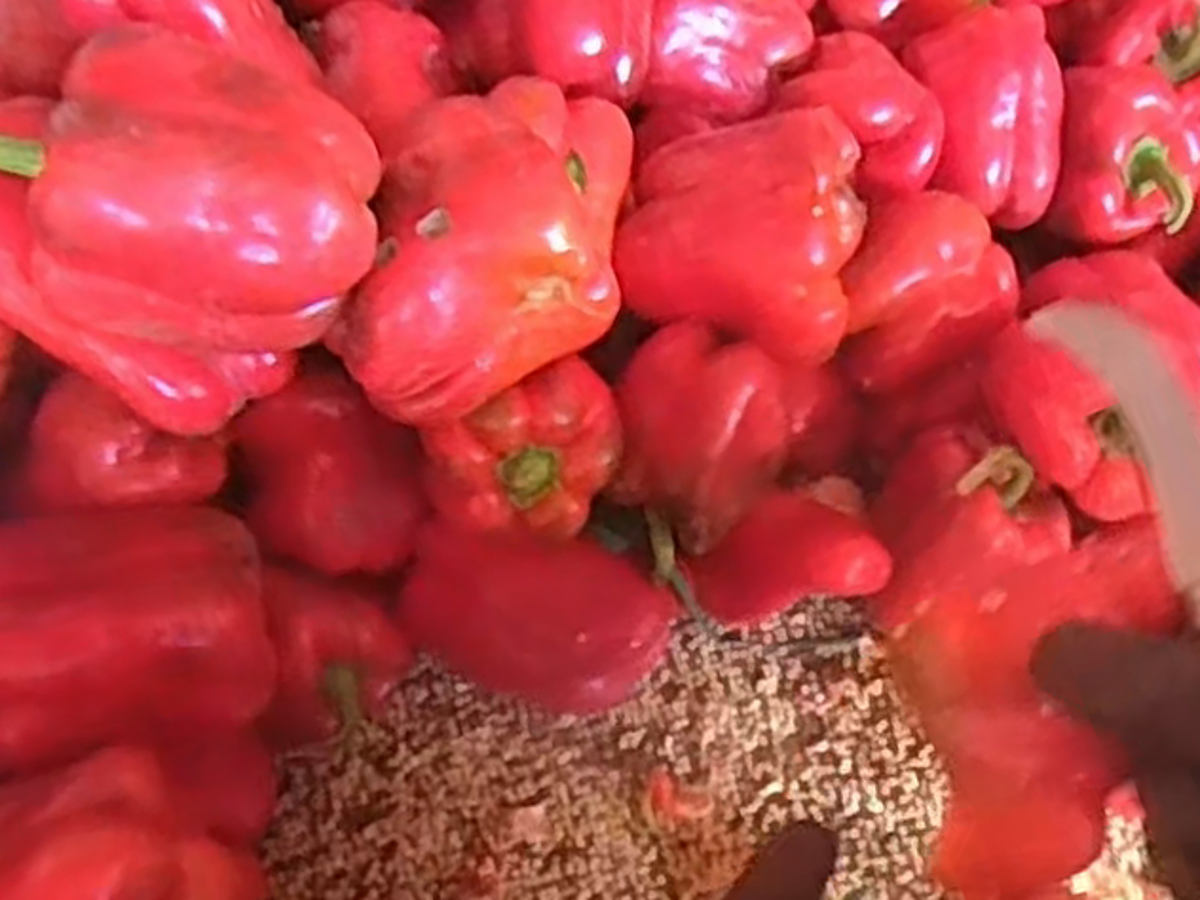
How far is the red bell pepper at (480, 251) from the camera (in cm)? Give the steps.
Endpoints: (462, 95), (462, 415)
Physical span ≈ 12.1 cm
Span in the image = 415 - 95 = 320 px
Focal length ≈ 1260 px
Distance from the camera = focal length · physical span / span in the image = 1260 · 12.1 / 320 = 47.6 cm
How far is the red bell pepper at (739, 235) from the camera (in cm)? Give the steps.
Endpoints: (802, 108), (802, 363)
Physical span ≈ 11.2 cm
Span in the image = 363 - 108 = 255 px
Distance from the camera = focal length · physical span / span in the image = 1260 · 11.2 / 255 = 55.3 cm
